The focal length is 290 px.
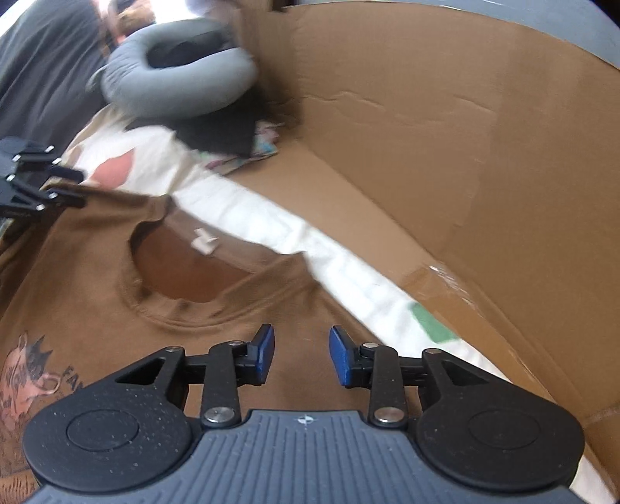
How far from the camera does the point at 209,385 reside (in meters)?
0.065

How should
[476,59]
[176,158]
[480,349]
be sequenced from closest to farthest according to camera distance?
[476,59]
[480,349]
[176,158]

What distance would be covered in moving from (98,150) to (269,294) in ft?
1.160

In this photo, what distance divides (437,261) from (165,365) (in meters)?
0.244

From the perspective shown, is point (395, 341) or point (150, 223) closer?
point (395, 341)

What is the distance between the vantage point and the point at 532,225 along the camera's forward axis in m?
0.144

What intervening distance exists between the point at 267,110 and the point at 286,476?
0.508 m

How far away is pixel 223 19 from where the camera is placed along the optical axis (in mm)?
378

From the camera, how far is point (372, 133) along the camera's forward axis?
0.272m

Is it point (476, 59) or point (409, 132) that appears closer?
point (476, 59)

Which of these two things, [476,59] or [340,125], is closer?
[476,59]

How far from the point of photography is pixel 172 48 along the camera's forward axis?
357 millimetres

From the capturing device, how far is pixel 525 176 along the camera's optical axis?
13.7cm

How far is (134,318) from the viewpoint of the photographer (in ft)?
0.657

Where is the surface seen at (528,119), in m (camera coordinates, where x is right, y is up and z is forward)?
(0.135, 0.084, 0.118)

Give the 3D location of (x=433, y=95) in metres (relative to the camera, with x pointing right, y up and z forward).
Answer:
(0.100, 0.128, 0.182)

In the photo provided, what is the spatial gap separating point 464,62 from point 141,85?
393 mm

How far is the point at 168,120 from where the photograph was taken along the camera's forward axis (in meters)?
0.339

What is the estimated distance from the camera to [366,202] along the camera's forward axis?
31.8 cm

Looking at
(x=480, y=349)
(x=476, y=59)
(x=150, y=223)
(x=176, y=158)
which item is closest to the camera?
(x=476, y=59)

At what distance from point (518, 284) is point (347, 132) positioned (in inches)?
9.70

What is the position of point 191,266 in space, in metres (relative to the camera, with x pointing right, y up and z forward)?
(-0.096, -0.006, 0.230)

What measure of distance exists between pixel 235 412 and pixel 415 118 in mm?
244
